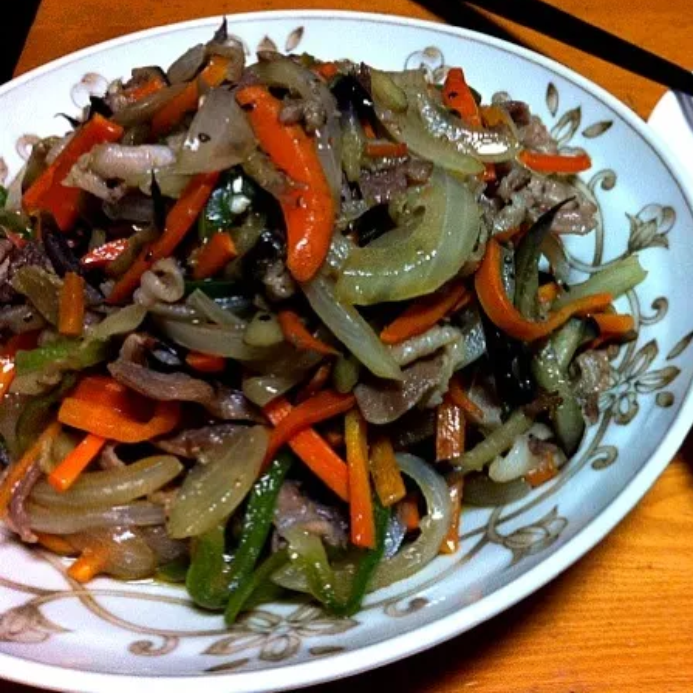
approx. length of the sliced carrot strip located at (305, 180)	6 centimeters
the green bell pepper strip located at (259, 520) camera distance	38 centimeters
gripper opening for the green onion piece located at (607, 282)	1 centimeter
